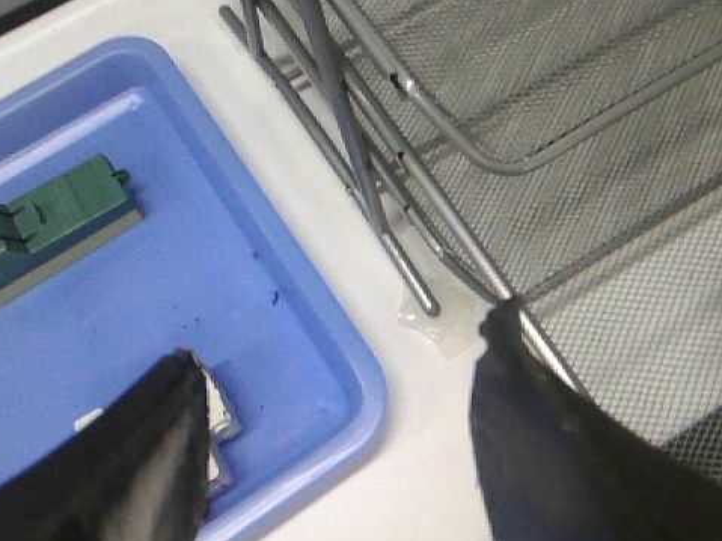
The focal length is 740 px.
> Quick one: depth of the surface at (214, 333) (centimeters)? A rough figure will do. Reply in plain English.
Looks like 44 cm.
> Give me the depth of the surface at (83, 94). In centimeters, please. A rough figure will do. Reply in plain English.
Depth: 51 cm.
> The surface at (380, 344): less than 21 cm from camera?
Nope
